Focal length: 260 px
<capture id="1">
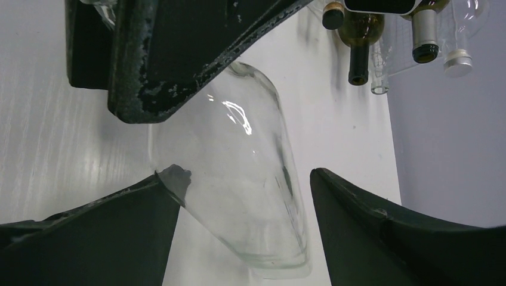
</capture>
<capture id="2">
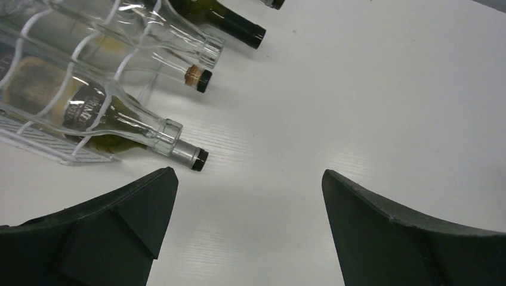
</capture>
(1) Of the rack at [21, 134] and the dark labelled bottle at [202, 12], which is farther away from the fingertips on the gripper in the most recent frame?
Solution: dark labelled bottle
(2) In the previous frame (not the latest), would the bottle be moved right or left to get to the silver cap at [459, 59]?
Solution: right
